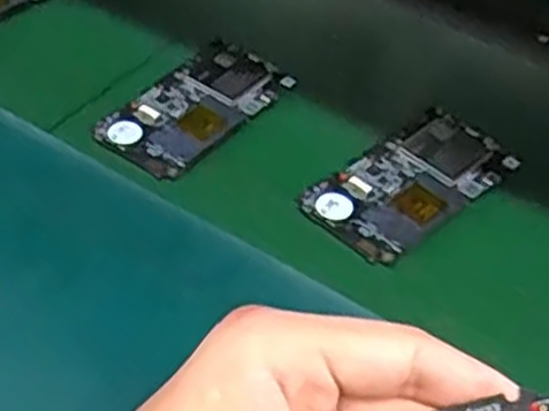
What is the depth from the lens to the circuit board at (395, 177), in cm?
46.6
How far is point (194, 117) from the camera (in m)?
0.50
